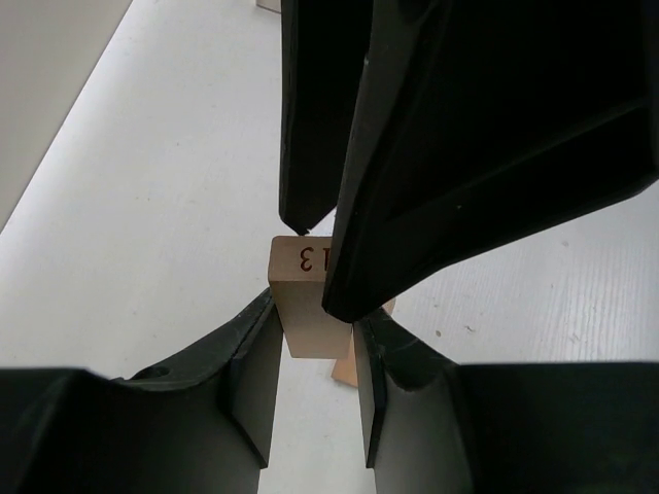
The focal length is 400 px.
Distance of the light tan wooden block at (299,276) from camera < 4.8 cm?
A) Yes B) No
B)
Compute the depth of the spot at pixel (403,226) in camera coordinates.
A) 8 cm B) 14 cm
A)
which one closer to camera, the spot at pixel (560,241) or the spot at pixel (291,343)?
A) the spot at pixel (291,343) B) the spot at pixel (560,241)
A)
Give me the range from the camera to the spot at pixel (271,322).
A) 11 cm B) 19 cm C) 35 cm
A)
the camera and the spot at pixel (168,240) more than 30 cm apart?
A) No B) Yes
B)
